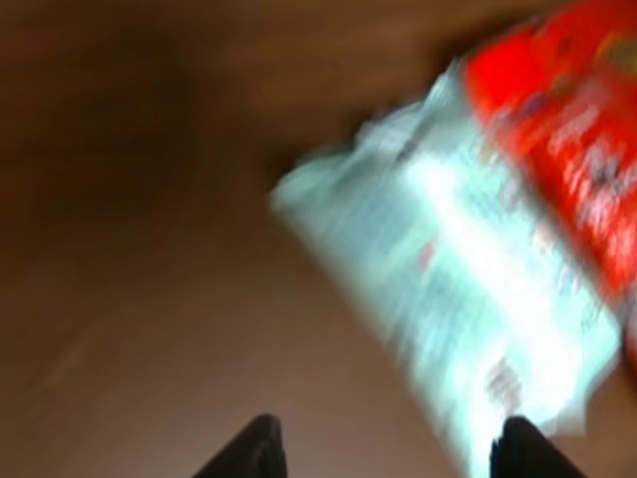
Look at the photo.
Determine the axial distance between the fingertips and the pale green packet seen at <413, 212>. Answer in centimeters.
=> roughly 12.6 cm
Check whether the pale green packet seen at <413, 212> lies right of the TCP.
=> yep
